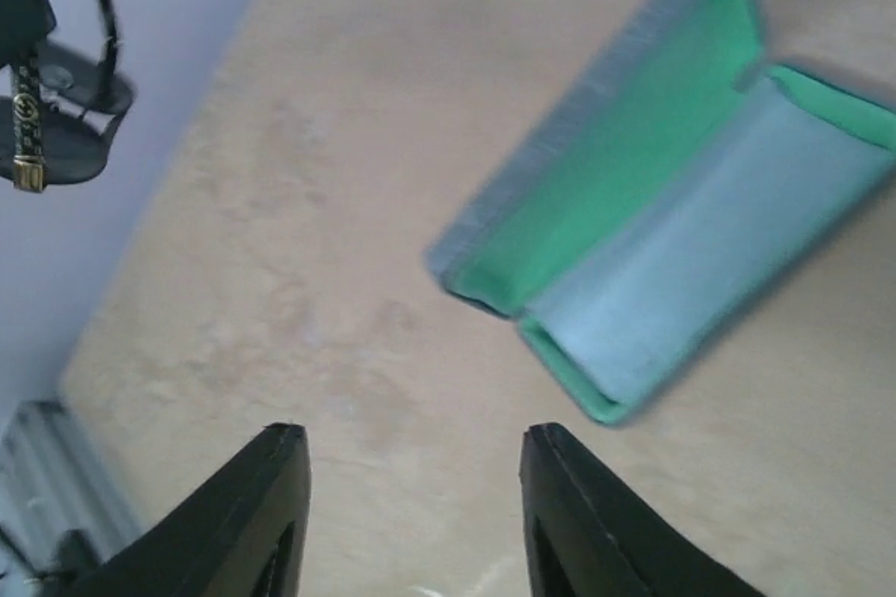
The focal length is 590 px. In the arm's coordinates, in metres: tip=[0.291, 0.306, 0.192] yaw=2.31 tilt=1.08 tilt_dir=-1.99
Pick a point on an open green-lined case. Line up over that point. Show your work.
Open green-lined case: pixel (655, 239)
Spot straight below the gripper: (702, 516)
Gap right in the image ≈ 0.004 m
Gap up in the image ≈ 0.116 m
Image right, in the arm's axes = (cos(yaw), sin(yaw)) = (cos(2.31), sin(2.31)) = (-0.674, 0.739)
Image up, in the arm's axes = (-sin(yaw), cos(yaw)) = (-0.739, -0.674)
Move = gap right × image right + gap up × image up = 0.004 × (-0.674, 0.739) + 0.116 × (-0.739, -0.674) = (-0.088, -0.075) m
Target = tip + move = (0.291, 0.306) + (-0.088, -0.075) = (0.203, 0.231) m
Distance to move = √((-0.088)² + (-0.075)²) = 0.116 m
Lined up before the move (within 0.02 m)? 0.116 ≥ 0.02, so no
